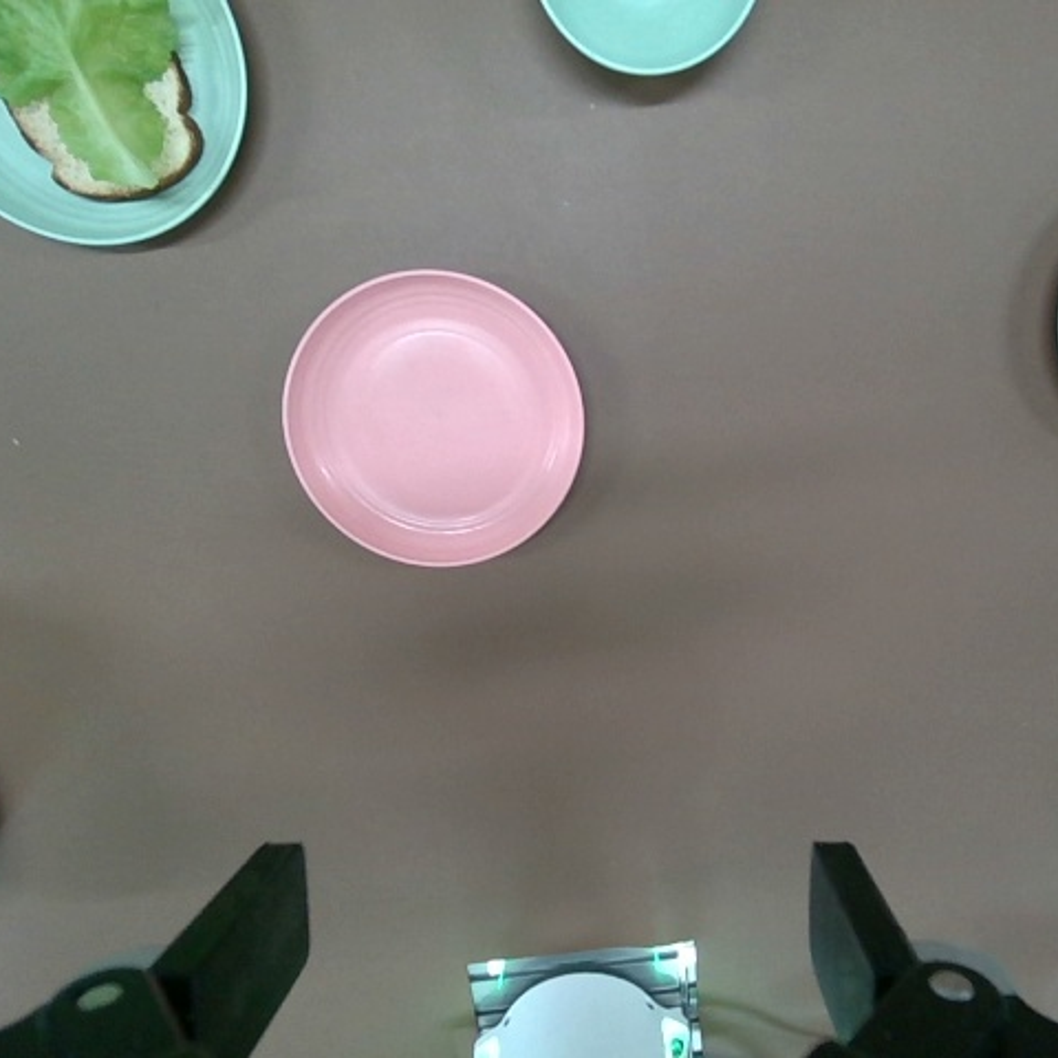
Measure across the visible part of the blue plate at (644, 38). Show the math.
Real size ≈ 9.5 cm
Edges: (565, 37), (732, 37)
Apparent size = 732 - 565 = 167 px
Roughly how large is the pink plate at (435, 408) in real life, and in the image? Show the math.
Real size ≈ 19.7 cm
Edges: (285, 418), (583, 418)
Apparent size = 583 - 285 = 298 px
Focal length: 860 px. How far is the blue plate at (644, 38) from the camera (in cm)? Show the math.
Distance = focal length × real size / apparent size = 860 × 9.5 / 167 = 48.9 cm
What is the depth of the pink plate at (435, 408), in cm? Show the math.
Distance = focal length × real size / apparent size = 860 × 19.7 / 298 = 56.9 cm
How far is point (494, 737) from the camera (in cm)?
66.3
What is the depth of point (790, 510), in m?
0.624
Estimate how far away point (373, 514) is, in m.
0.599
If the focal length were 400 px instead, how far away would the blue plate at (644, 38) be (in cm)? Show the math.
Distance = focal length × real size / apparent size = 400 × 9.5 / 167 = 22.8 cm
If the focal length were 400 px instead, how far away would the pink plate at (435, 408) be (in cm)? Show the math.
Distance = focal length × real size / apparent size = 400 × 19.7 / 298 = 26.4 cm
